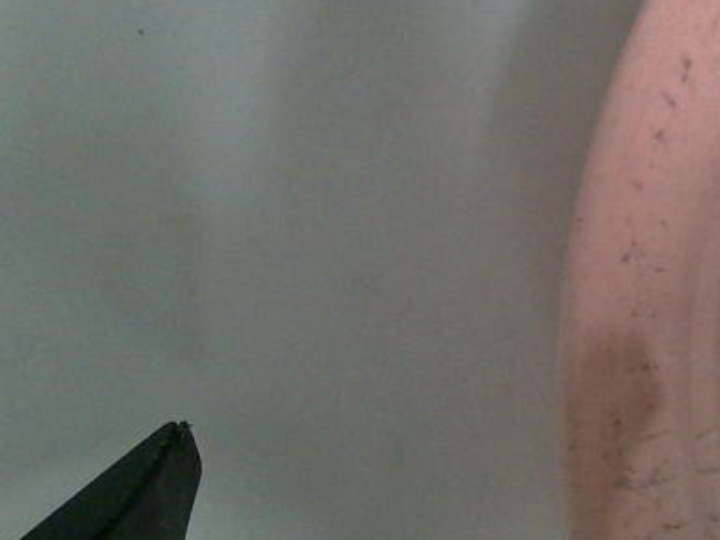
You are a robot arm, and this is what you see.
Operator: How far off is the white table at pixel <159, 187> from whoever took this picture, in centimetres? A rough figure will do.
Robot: The camera is 11 centimetres from the white table at pixel <159, 187>.
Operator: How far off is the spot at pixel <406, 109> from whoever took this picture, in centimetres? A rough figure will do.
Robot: The camera is 11 centimetres from the spot at pixel <406, 109>.
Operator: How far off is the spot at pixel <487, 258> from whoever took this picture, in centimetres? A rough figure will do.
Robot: The camera is 11 centimetres from the spot at pixel <487, 258>.
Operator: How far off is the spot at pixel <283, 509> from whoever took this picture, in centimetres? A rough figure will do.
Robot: The camera is 11 centimetres from the spot at pixel <283, 509>.
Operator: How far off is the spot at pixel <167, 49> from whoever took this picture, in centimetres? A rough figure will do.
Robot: The camera is 11 centimetres from the spot at pixel <167, 49>.
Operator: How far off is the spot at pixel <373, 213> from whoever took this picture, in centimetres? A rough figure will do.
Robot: The camera is 11 centimetres from the spot at pixel <373, 213>.
